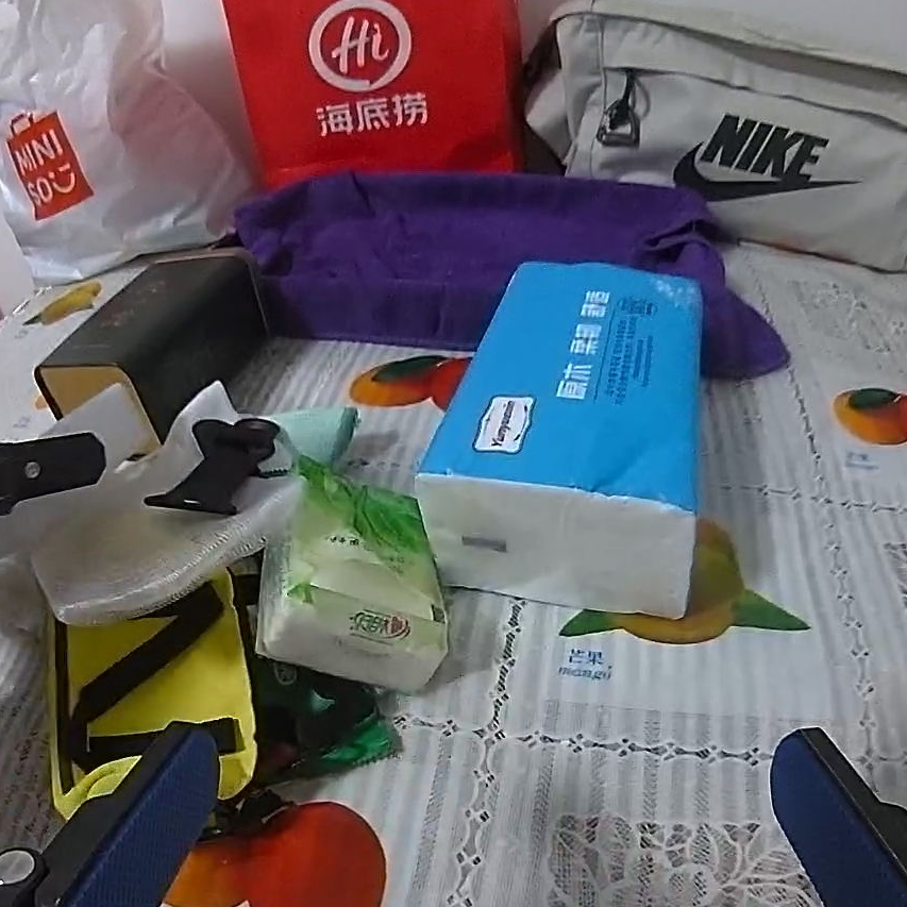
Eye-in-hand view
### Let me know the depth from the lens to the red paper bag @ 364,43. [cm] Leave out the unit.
39.9

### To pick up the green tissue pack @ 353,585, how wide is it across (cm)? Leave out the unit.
5.8

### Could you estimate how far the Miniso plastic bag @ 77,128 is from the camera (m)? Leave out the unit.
0.366

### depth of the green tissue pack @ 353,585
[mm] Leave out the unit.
185

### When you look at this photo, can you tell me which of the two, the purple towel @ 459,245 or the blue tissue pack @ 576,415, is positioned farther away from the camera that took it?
purple towel

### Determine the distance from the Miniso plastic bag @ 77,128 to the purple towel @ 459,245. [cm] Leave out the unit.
34.0

